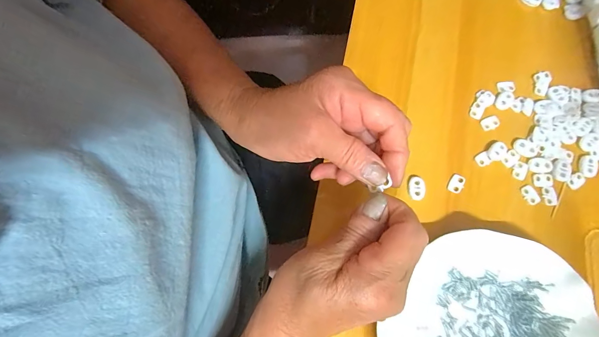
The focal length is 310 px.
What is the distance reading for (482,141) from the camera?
317mm

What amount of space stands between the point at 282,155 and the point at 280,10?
679 mm

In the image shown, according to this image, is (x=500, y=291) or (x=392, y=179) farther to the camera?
(x=500, y=291)

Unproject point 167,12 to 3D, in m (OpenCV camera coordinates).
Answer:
(-0.112, -0.132, 0.265)

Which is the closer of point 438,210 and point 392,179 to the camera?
point 392,179

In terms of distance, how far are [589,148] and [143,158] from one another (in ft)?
1.334

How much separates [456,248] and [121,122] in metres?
0.277

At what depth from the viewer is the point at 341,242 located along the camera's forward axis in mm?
200

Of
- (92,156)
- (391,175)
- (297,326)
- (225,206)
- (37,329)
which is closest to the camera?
(37,329)

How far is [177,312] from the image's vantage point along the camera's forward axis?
0.197m

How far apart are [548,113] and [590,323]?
0.196m

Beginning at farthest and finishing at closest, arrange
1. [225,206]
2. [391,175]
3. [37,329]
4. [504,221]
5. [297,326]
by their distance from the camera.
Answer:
[504,221]
[225,206]
[391,175]
[297,326]
[37,329]

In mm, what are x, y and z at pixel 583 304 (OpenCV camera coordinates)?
(237, 114, 261)

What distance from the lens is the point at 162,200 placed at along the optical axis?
201 millimetres

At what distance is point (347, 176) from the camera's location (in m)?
0.241

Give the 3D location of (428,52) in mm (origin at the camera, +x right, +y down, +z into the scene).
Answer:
(147, -132, 358)

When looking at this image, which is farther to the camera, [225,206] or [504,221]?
[504,221]

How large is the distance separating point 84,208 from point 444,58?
362mm

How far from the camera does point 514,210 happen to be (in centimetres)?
30.1

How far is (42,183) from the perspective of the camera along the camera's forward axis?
153 mm

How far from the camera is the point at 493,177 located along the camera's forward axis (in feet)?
1.010

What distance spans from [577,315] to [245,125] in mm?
314

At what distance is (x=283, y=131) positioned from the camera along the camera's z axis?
0.203 meters
